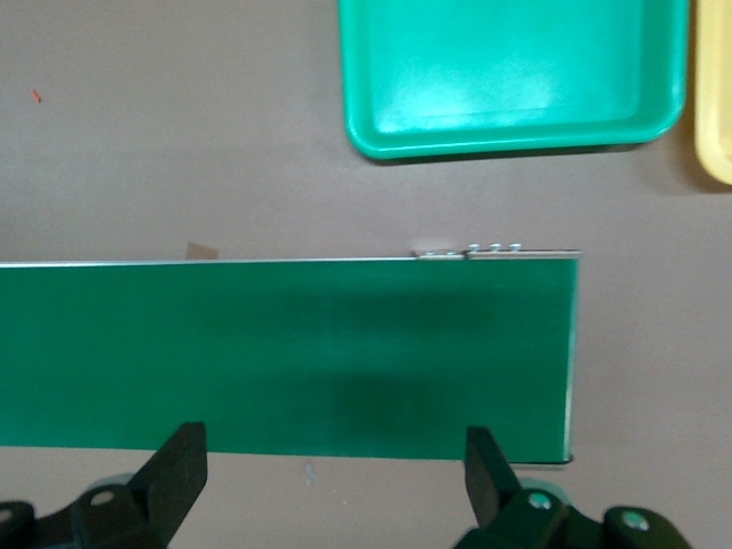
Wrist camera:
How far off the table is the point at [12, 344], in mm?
The point at [12, 344] is 71 mm above the table.

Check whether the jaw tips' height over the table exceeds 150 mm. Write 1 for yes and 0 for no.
1

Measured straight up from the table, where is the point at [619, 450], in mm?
Relative to the table, the height of the point at [619, 450] is 0 mm.

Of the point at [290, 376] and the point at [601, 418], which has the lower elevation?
The one that's lower is the point at [601, 418].

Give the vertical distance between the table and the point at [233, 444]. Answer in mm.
Relative to the table, the height of the point at [233, 444] is 72 mm.

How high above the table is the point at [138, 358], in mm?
Measured up from the table, the point at [138, 358] is at 71 mm.

